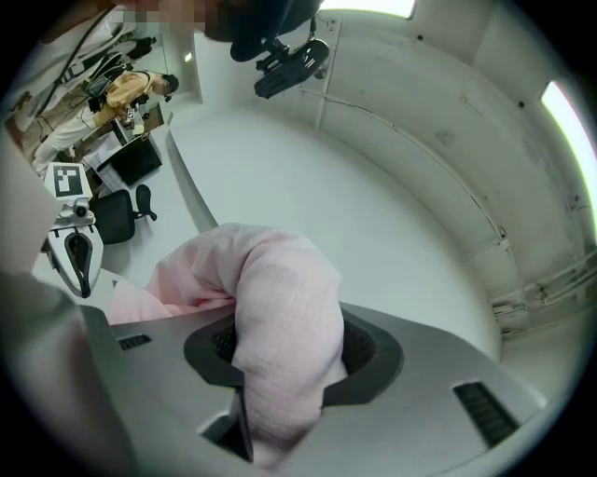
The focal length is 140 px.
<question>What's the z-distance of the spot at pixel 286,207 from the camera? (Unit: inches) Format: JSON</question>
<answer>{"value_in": 33.9}</answer>
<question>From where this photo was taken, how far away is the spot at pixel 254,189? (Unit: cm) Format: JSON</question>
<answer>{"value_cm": 89.8}</answer>
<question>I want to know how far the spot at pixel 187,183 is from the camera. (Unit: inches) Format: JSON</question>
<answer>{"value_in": 41.3}</answer>
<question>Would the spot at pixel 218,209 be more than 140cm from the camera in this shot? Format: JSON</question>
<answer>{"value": false}</answer>
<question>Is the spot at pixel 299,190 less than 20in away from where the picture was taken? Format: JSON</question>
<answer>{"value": false}</answer>
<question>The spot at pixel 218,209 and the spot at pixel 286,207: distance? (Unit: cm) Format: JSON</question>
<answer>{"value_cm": 42.3}</answer>
